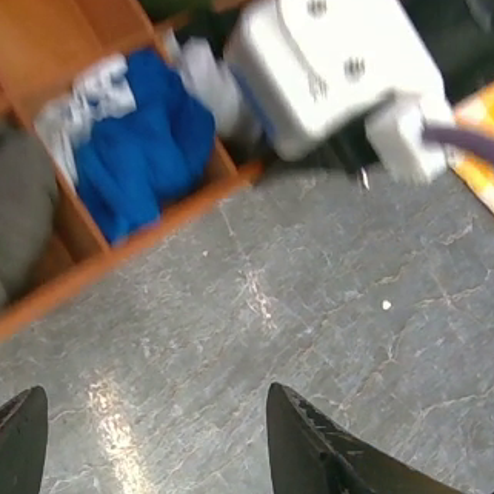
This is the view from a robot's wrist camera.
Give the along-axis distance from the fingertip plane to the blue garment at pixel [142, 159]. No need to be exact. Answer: about 164 millimetres
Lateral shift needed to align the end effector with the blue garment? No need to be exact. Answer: left by 7 millimetres
